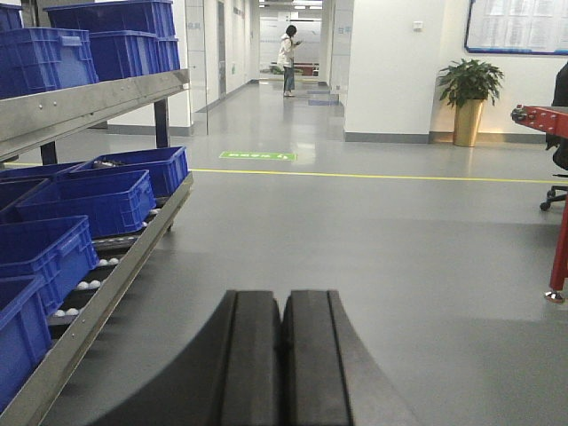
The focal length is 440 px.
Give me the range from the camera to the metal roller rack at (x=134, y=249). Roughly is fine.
141 centimetres
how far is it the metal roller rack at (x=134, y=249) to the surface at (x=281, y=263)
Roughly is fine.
88 centimetres
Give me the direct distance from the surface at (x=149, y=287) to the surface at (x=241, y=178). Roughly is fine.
174 centimetres
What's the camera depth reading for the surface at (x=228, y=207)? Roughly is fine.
286 centimetres
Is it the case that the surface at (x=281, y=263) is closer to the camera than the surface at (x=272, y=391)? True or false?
false
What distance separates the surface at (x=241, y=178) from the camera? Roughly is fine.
351 centimetres
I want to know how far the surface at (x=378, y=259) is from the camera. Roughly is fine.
220 centimetres
